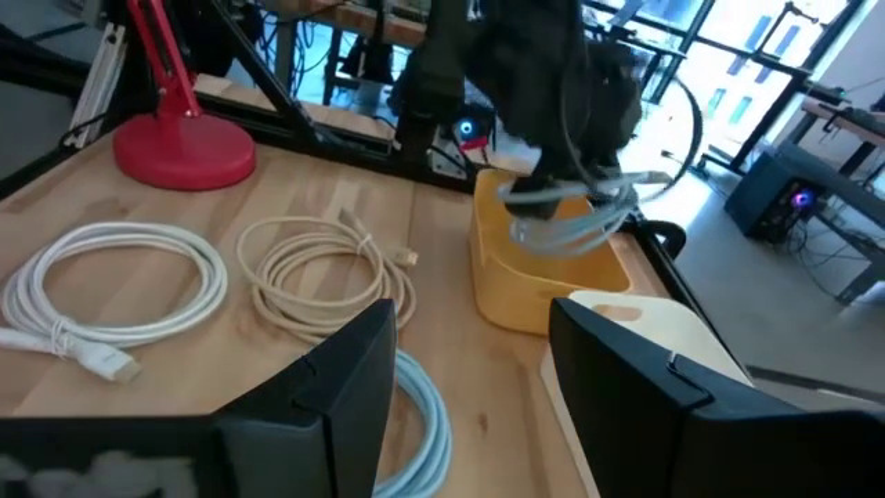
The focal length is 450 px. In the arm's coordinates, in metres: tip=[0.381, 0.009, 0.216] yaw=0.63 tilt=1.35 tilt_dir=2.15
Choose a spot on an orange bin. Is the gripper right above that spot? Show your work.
Orange bin: at (533, 282)
Spot straight below the gripper: below the picture
Offset right in the picture ≈ 0.110 m
Offset up in the picture ≈ 0.241 m
Picture right, in the arm's axes = (cos(yaw), sin(yaw)) = (cos(0.63), sin(0.63)) = (0.808, 0.589)
Picture up, in the arm's axes = (-sin(yaw), cos(yaw)) = (-0.589, 0.808)
Move = offset right × picture right + offset up × picture up = 0.110 × (0.808, 0.589) + 0.241 × (-0.589, 0.808) = (-0.053, 0.260) m
Goal = tip + move = (0.381, 0.009) + (-0.053, 0.260) = (0.328, 0.269) m
Length of the move = √((-0.053)² + 0.260²) = 0.265 m
Lined up (within 0.02 m)? 0.265 ≥ 0.02, so no
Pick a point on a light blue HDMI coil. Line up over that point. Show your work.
Light blue HDMI coil: at (570, 223)
Spot straight below the gripper: below the picture
Offset right in the picture ≈ 0.145 m
Offset up in the picture ≈ 0.299 m
Picture right, in the arm's axes = (cos(yaw), sin(yaw)) = (cos(0.63), sin(0.63)) = (0.808, 0.589)
Picture up, in the arm's axes = (-sin(yaw), cos(yaw)) = (-0.589, 0.808)
Move = offset right × picture right + offset up × picture up = 0.145 × (0.808, 0.589) + 0.299 × (-0.589, 0.808) = (-0.059, 0.327) m
Goal = tip + move = (0.381, 0.009) + (-0.059, 0.327) = (0.322, 0.336) m
Length of the move = √((-0.059)² + 0.327²) = 0.332 m
Lined up already (within 0.02 m)? 0.332 ≥ 0.02, so no
